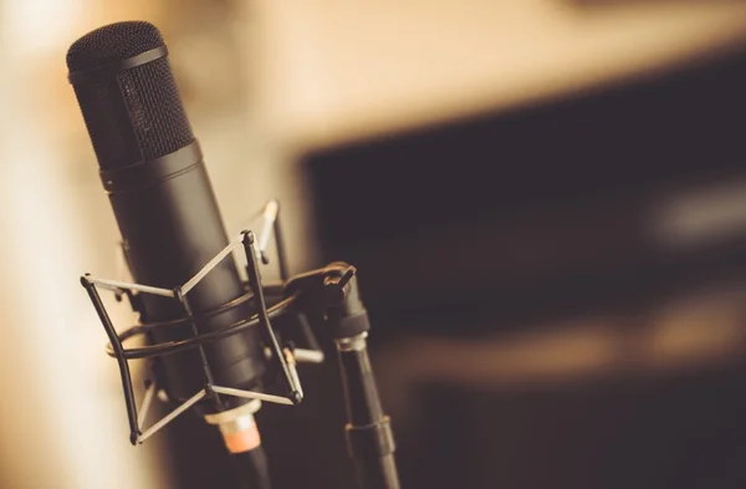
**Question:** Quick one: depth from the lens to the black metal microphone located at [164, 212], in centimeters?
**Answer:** 66.9 cm

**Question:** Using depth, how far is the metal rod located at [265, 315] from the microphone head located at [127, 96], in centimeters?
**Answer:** 12.9 cm

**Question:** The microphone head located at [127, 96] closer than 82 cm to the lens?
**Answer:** Yep

